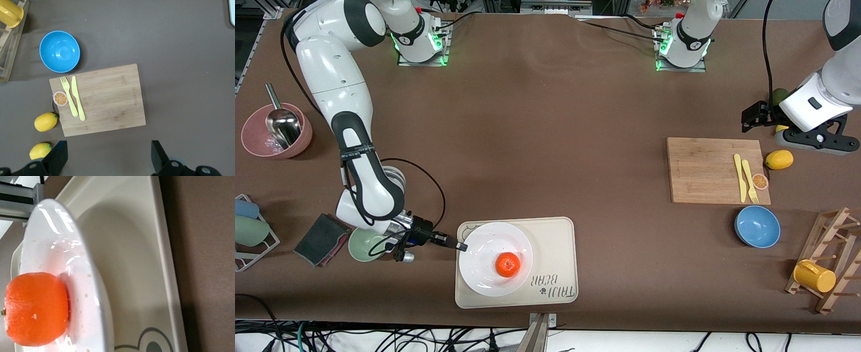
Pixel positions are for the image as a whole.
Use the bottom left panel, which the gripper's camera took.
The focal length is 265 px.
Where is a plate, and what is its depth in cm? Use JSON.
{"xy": [80, 275], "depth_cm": 22.1}
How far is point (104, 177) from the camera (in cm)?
23.3
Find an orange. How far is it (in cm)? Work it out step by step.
Position in the image: (37, 308)
Edge pixels: (36, 272), (36, 346)
Apparent size = 346 − 272 = 74 px
True size ≈ 6.7 cm
Depth = focal length × true size / apparent size = 265 × 6.7 / 74 = 24.0 cm
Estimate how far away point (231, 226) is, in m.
0.138
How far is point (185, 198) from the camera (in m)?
0.163
